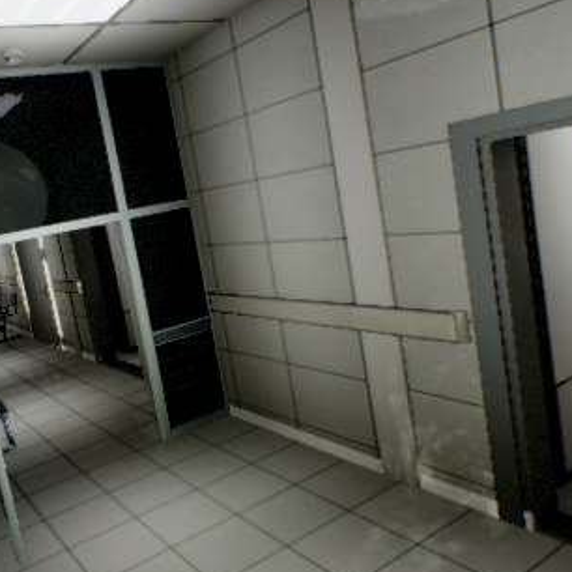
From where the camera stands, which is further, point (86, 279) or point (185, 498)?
point (86, 279)

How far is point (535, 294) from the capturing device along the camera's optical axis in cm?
372

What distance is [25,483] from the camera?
4684 millimetres

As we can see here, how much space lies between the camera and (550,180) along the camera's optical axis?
3.70m

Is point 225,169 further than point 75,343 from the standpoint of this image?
No

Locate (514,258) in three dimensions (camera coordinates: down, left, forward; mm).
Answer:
(-144, -1116, 3340)

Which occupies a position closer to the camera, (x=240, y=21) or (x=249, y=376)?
(x=240, y=21)

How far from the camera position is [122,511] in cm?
410

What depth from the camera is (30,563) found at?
3574mm

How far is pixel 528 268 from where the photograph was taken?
3.42m

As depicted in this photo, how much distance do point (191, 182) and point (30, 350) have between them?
5951 mm

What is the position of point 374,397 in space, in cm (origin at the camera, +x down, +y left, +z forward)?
(73, -54, 417)

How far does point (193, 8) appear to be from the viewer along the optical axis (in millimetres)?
3883

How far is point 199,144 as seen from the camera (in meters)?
5.04

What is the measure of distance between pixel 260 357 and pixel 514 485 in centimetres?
216

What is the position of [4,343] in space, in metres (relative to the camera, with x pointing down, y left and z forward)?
(1.09, 5.37, 10.59)

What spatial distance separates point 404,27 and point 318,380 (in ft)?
8.07

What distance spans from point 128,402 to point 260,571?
11.2 feet

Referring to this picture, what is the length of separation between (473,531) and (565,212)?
6.14ft

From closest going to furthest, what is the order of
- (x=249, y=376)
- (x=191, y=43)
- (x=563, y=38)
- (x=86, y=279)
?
(x=563, y=38), (x=191, y=43), (x=249, y=376), (x=86, y=279)

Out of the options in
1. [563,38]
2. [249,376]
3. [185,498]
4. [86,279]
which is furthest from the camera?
[86,279]

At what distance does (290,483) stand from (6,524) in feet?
6.55

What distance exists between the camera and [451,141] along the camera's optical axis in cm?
330
